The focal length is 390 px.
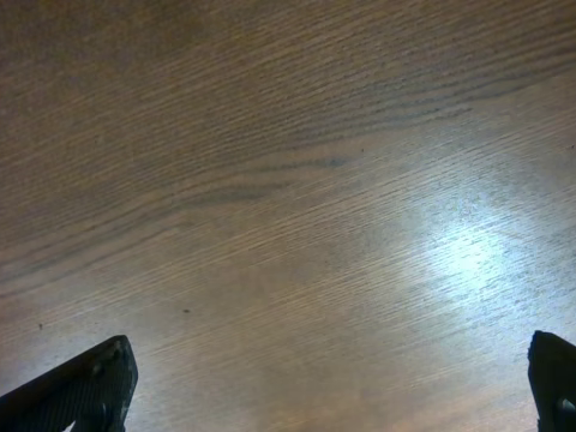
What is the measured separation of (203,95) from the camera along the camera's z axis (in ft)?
0.676

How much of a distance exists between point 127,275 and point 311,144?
0.137 m

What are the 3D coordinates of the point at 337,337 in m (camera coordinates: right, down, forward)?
(0.035, 0.085, 0.270)

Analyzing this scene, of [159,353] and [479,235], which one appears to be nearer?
[479,235]

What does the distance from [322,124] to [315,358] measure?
0.539 ft

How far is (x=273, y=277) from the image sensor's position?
0.250m

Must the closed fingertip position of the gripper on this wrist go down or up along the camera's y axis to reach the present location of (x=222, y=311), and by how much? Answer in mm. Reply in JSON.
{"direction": "down", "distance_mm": 28}

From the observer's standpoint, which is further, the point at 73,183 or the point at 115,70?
the point at 73,183

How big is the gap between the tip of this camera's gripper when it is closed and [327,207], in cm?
14.3

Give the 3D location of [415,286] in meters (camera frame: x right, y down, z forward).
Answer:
(0.086, 0.047, 0.255)

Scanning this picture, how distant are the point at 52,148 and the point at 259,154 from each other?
0.356 ft

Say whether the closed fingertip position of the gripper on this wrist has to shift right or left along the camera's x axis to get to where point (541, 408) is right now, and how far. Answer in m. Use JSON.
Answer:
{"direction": "right", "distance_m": 0.047}

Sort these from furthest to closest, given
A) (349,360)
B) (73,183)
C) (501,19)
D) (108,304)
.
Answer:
(349,360) → (108,304) → (73,183) → (501,19)

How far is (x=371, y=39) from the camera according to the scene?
7.72 inches

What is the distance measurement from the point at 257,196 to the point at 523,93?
0.162 metres

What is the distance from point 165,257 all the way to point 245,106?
4.06 inches

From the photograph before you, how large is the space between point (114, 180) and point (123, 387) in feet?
0.494

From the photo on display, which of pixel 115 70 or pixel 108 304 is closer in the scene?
pixel 115 70

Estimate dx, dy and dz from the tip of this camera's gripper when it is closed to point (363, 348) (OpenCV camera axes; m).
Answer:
(0.046, 0.060, 0.180)

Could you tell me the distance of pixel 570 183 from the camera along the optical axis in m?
0.229

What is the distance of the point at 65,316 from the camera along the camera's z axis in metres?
0.257

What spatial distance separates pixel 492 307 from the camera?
0.264 m

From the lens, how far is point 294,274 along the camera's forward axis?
249 mm

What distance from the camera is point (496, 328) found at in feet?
0.889

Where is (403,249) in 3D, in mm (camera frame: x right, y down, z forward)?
(74, 21, 244)

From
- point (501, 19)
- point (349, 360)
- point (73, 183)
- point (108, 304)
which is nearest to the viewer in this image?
point (501, 19)

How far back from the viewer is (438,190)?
229 mm
